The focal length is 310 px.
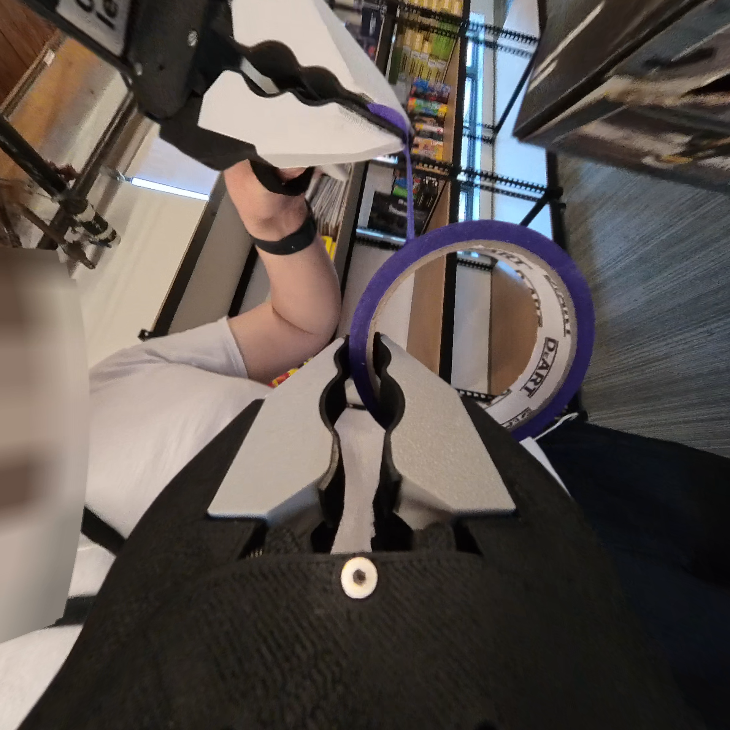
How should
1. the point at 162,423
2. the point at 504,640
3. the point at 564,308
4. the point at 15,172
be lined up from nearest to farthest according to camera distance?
the point at 504,640 < the point at 564,308 < the point at 162,423 < the point at 15,172

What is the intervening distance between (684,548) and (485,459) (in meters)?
0.309

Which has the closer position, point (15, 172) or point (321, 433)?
point (321, 433)

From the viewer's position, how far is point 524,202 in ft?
6.434

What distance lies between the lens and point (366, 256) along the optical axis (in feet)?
7.162

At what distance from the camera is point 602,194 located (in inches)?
56.93

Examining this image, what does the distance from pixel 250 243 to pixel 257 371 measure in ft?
6.327

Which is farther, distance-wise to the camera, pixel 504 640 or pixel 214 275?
pixel 214 275

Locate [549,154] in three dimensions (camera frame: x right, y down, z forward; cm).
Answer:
(110.7, -126.4, 184.0)

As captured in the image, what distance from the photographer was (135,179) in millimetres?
2088

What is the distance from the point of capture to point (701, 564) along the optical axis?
239 millimetres

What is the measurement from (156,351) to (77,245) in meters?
2.064

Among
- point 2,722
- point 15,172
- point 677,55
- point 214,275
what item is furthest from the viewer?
point 15,172

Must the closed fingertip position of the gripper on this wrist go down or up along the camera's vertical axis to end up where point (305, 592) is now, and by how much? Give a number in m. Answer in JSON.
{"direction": "down", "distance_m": 0.049}

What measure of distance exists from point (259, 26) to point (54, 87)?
3281mm

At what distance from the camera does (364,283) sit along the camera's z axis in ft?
6.958

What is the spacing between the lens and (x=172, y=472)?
0.814ft

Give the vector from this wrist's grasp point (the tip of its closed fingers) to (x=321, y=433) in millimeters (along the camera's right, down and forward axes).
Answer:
(-10, 32, -70)

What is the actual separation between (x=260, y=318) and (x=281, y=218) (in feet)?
0.538

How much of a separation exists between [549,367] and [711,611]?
256 mm

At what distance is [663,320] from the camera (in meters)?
1.059

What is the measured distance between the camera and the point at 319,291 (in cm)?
34.4

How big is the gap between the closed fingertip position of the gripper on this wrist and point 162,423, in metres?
0.223

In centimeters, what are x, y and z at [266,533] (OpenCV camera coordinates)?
(-2.0, 3.4, 6.2)

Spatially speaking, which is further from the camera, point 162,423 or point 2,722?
point 162,423

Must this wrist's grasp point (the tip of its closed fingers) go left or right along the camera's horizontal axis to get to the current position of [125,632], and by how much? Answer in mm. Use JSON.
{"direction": "left", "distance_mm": 36}

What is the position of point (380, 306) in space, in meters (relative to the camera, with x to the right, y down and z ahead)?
(0.006, -0.023, 0.117)
